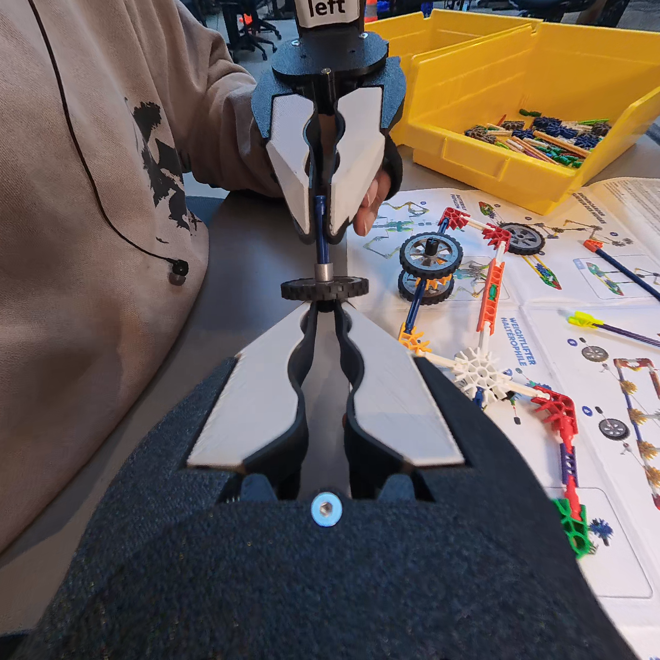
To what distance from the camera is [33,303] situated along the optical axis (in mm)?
151

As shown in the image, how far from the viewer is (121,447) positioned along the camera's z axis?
0.591 feet

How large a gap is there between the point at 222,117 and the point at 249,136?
0.157ft

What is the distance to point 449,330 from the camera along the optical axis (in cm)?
22.2

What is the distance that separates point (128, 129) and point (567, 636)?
1.059 ft

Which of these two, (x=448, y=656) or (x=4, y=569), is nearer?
(x=448, y=656)

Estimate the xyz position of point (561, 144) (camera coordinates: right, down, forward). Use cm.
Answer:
(31.0, -24.9, 37.1)

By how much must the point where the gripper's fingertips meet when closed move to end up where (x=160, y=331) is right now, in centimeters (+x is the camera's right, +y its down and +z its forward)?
(-13.2, 1.6, 6.2)

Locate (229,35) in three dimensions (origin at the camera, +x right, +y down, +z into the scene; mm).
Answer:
(-1293, -3779, 3550)

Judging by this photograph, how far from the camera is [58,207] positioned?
0.162 metres

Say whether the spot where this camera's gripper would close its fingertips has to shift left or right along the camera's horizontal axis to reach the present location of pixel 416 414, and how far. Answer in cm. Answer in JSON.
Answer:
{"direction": "right", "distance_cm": 2.3}

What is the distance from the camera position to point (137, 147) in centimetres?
22.6

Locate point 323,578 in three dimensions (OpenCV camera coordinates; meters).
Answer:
(-0.001, 0.039, 0.043)

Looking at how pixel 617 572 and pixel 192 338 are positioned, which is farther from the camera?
pixel 192 338

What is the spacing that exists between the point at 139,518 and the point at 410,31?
0.764m

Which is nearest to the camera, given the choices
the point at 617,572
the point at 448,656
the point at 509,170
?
the point at 448,656

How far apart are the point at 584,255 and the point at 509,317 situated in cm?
11.9

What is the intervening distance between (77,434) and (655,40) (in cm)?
71.8

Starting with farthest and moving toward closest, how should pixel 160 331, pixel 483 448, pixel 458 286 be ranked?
pixel 458 286
pixel 160 331
pixel 483 448

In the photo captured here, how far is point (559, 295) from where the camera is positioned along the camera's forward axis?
237 mm

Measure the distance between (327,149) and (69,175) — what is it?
16.3 centimetres

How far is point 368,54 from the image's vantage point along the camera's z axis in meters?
0.167

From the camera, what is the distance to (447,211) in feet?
0.828

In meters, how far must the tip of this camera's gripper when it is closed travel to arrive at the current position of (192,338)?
0.139

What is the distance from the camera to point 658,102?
268mm

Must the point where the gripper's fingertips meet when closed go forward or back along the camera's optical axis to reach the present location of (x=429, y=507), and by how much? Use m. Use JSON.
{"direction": "back", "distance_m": 0.101}

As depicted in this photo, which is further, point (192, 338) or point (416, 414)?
point (192, 338)
